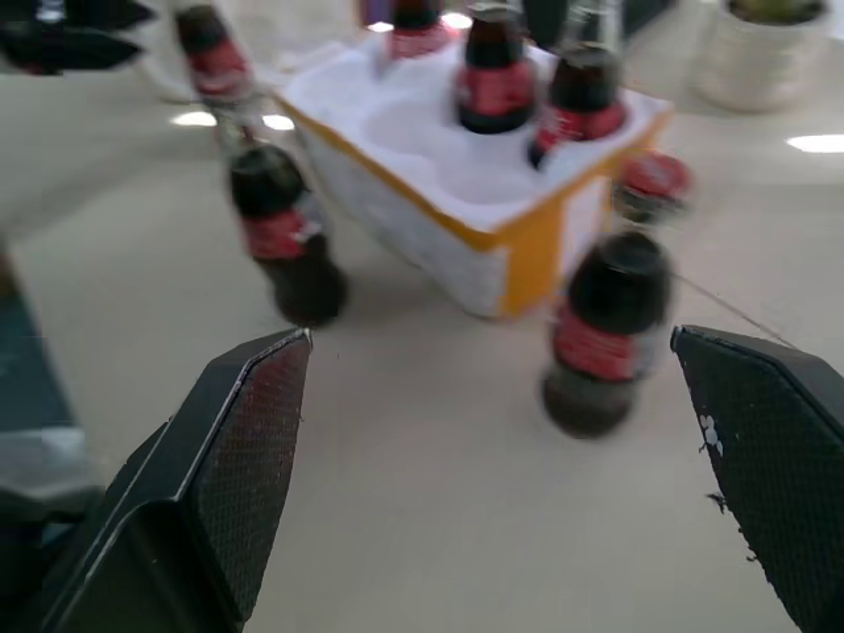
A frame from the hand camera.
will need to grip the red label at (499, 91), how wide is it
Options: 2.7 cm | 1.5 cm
2.7 cm
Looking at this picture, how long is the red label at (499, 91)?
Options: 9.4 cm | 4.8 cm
4.8 cm
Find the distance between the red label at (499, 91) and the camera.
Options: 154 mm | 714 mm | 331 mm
331 mm
